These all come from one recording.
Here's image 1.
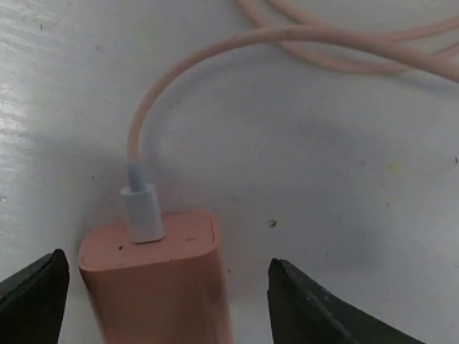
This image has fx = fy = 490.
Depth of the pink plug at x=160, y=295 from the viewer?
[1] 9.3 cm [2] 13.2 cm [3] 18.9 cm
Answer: 2
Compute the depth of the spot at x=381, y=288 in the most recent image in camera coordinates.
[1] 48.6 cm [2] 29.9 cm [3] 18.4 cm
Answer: 3
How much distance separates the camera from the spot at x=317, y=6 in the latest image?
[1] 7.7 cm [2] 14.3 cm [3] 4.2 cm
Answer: 2
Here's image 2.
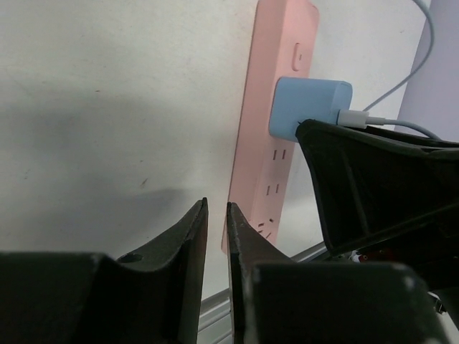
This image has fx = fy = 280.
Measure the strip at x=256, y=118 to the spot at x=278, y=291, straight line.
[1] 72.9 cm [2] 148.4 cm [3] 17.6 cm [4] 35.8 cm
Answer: 3
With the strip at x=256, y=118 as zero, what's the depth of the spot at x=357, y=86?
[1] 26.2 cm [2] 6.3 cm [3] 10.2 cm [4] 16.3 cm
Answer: 4
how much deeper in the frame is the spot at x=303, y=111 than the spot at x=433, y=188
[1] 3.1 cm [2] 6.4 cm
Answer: 2
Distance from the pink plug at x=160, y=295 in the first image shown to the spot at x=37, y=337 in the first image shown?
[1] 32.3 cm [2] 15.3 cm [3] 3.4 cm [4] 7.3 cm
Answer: 3
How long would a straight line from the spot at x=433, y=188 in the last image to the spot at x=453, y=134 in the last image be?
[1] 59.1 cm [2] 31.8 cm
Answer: 1
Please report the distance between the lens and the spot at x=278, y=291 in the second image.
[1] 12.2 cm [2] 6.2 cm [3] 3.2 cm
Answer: 3
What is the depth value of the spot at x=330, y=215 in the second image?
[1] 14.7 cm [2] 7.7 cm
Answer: 1
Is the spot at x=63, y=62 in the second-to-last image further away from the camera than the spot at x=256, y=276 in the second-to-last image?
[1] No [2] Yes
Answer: 1
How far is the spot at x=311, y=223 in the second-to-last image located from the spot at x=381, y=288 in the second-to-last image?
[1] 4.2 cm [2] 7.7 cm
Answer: 1
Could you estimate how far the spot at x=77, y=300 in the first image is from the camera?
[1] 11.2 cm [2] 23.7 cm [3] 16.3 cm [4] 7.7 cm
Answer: 3
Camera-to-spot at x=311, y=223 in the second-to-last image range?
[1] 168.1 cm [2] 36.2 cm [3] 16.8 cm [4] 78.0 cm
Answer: 3
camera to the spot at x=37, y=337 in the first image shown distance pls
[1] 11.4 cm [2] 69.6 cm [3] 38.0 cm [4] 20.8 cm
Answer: 1
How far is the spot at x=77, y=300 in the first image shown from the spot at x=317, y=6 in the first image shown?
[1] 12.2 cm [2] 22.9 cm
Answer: 1
